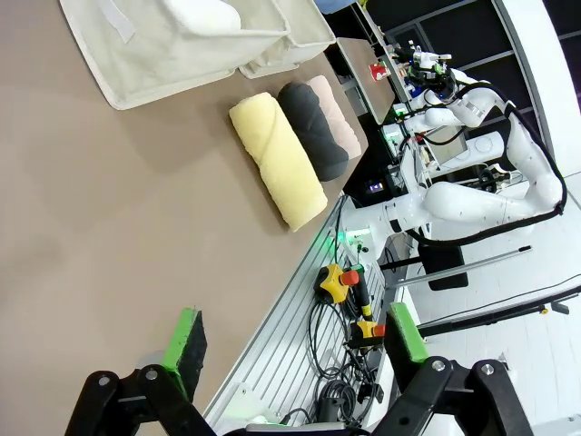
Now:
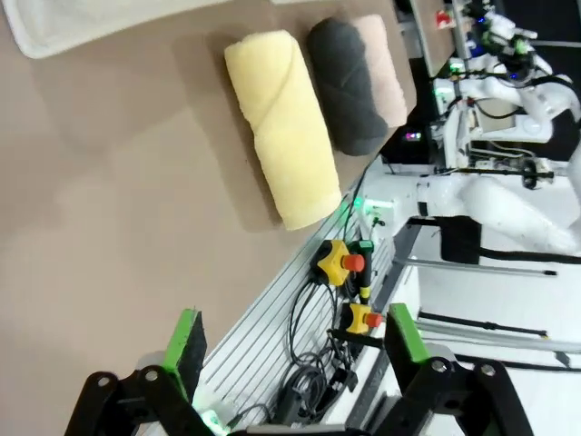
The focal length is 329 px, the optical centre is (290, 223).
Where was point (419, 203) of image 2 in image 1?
[391, 222]
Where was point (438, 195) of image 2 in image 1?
[405, 210]
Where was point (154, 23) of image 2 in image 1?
[183, 95]
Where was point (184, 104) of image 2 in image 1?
[211, 147]
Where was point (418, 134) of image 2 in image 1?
[381, 184]
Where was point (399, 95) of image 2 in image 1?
[351, 133]
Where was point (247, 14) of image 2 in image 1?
[235, 88]
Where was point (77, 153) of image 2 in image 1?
[154, 172]
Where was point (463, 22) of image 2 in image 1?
[397, 69]
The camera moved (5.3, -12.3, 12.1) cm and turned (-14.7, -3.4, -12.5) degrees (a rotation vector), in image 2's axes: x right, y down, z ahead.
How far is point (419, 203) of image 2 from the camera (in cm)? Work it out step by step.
In image 1: (391, 222)
Lens distortion: too large to triangulate
Depth by eye: about 82.6 cm
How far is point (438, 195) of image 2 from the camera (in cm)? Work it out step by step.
In image 1: (405, 210)
Lens distortion: too large to triangulate
Depth by eye: about 79.6 cm
